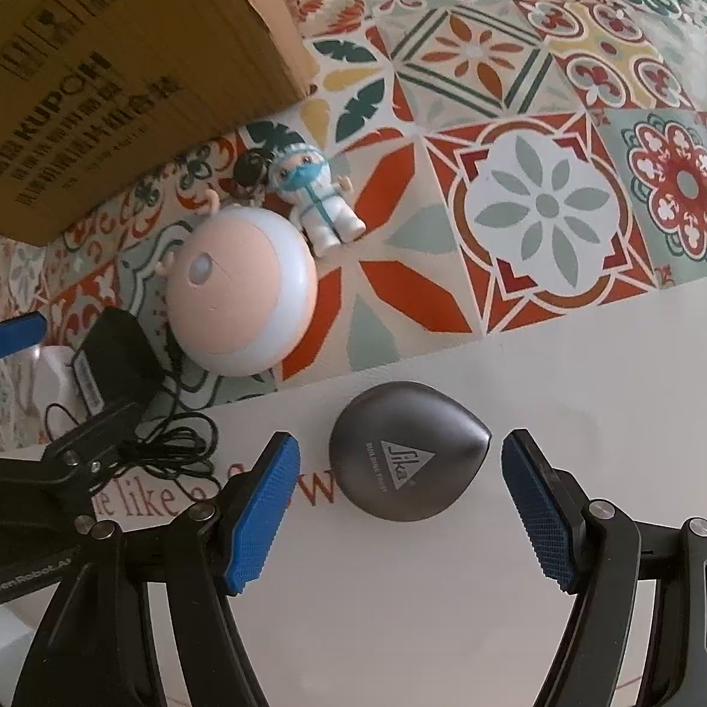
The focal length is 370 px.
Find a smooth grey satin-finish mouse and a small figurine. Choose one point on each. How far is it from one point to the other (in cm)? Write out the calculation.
Smooth grey satin-finish mouse: at (408, 448), depth ≈ 12.4 cm
Small figurine: at (298, 173), depth ≈ 13.2 cm
Gap in the image plane ≈ 11.2 cm
Depth gap = 13.2 - 12.4 = 0.8 cm
Straight-line distance = sqrt(gap in the image plane^2 + depth gap^2) = sqrt(11.2^2 + 0.8^2) = 11.2 cm
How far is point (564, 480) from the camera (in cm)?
8.6
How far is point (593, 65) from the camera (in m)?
0.146
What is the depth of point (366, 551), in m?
0.153
